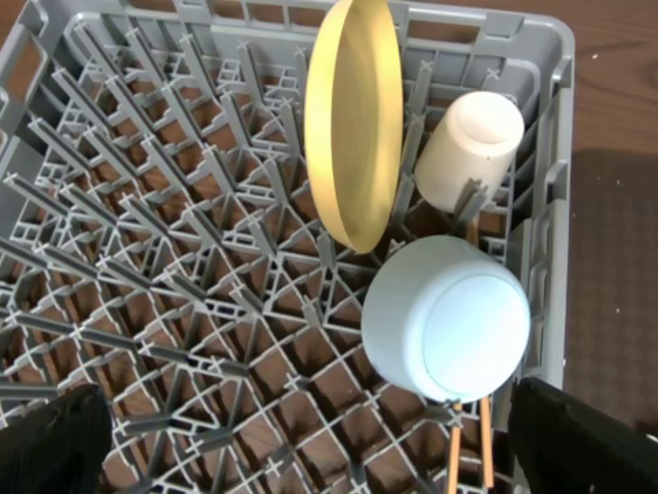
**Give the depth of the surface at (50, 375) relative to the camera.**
Approx. 0.377 meters.

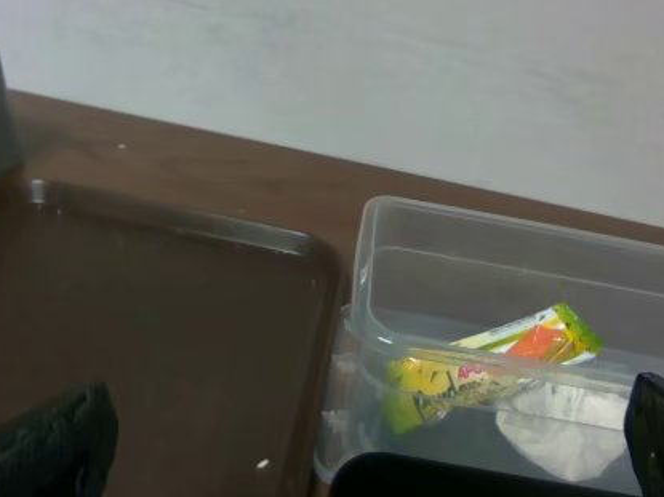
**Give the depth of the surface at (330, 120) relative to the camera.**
Approx. 0.602 meters.

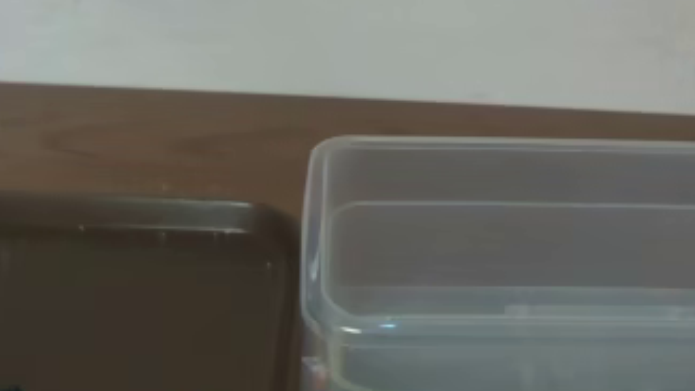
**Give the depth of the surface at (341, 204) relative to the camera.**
Approx. 0.325 meters.

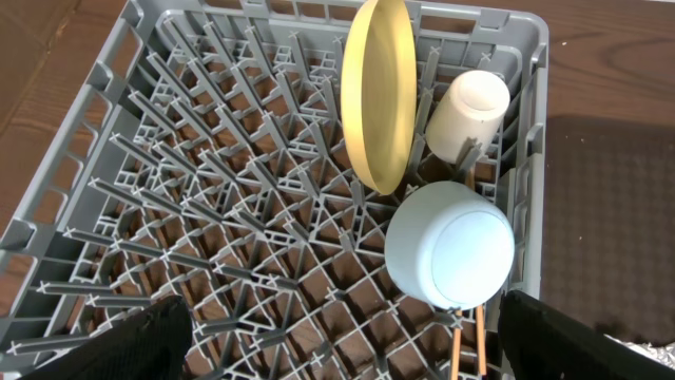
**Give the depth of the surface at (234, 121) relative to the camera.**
Approx. 0.402 meters.

